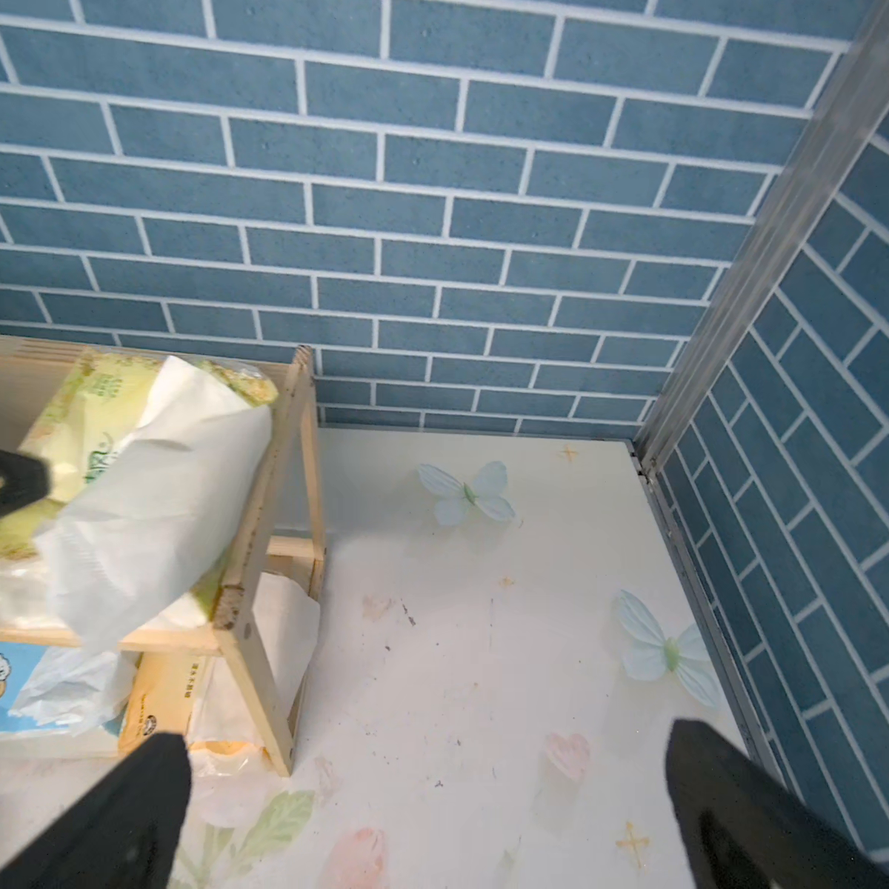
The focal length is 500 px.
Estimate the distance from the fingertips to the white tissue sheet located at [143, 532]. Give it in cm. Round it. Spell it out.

fourteen centimetres

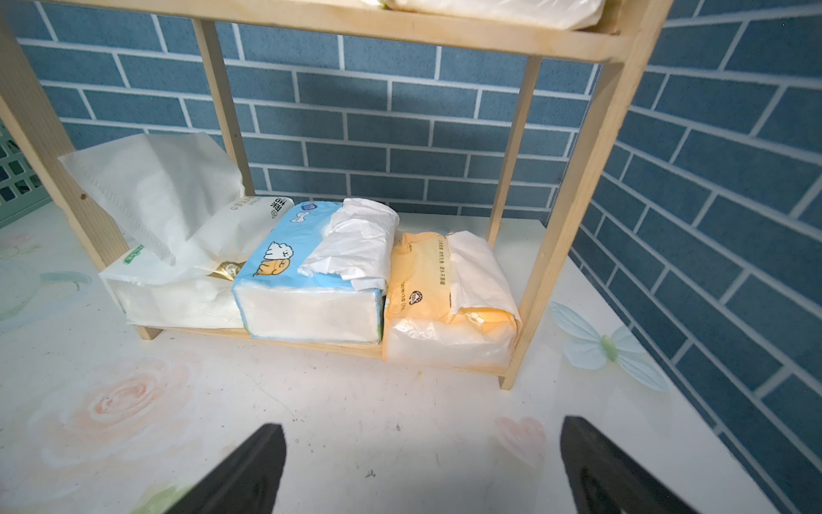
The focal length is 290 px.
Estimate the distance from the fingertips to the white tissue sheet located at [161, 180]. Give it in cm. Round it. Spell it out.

twenty-five centimetres

